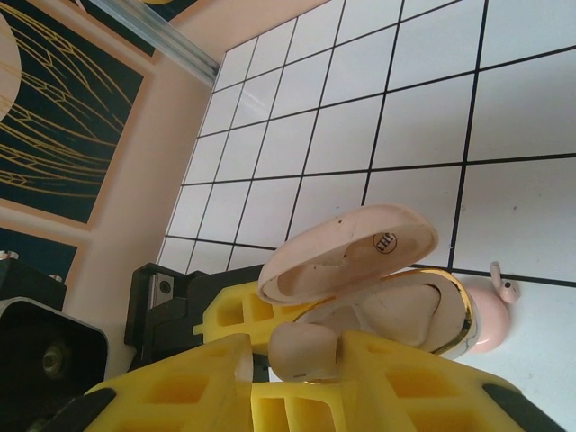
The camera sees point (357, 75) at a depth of 45.7 cm.
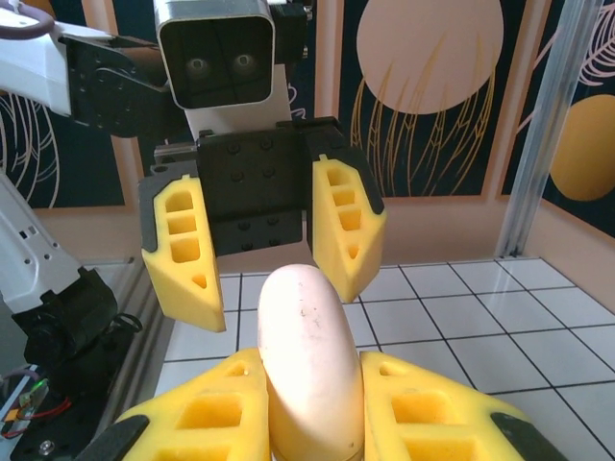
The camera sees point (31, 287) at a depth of 36.5 cm.
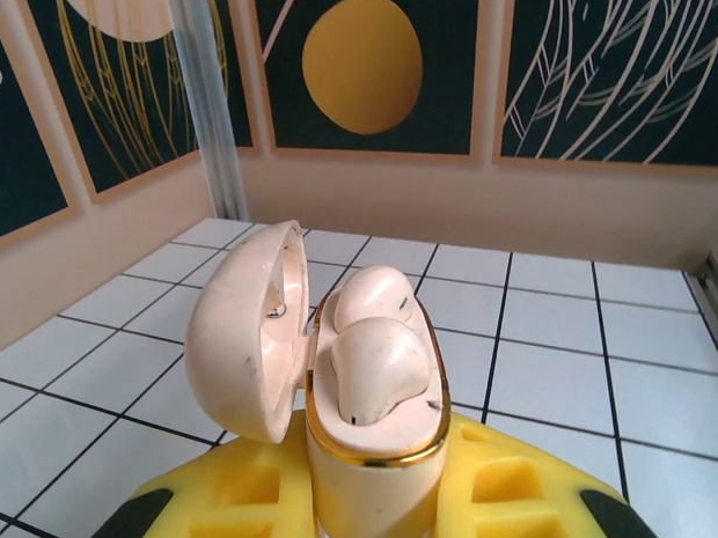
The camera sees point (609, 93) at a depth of 55.1 cm.
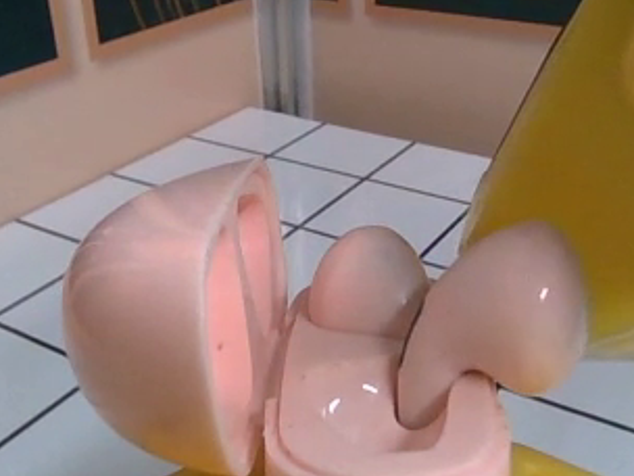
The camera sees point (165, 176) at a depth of 71.6 cm.
